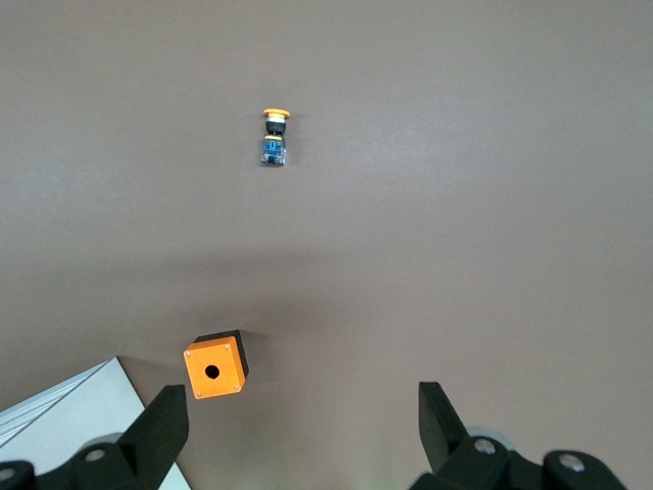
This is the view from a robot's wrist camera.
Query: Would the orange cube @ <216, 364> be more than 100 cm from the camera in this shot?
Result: No
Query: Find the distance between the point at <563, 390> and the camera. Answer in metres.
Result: 0.654 m
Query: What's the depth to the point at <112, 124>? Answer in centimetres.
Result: 60.3 cm
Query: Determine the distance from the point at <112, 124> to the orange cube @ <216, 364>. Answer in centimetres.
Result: 40.1 cm
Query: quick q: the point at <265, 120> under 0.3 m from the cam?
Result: No
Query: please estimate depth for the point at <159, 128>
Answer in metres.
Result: 0.603 m
